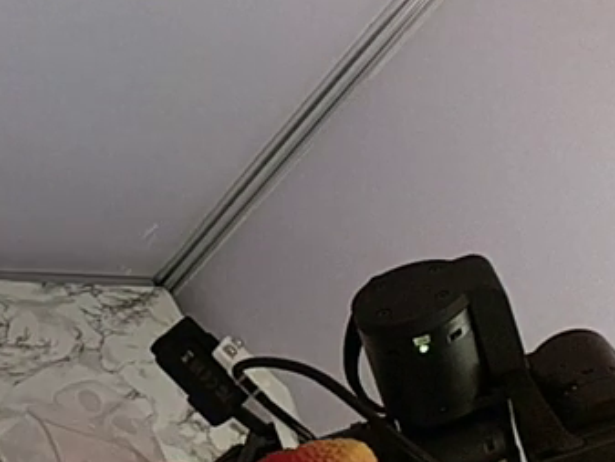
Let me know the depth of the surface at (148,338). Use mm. 814 millimetres.
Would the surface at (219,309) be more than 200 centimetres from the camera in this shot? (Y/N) N.
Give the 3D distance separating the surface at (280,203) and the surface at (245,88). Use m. 0.203 metres.
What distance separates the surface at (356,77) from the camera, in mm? 844 millimetres.
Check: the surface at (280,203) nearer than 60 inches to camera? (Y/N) Y.
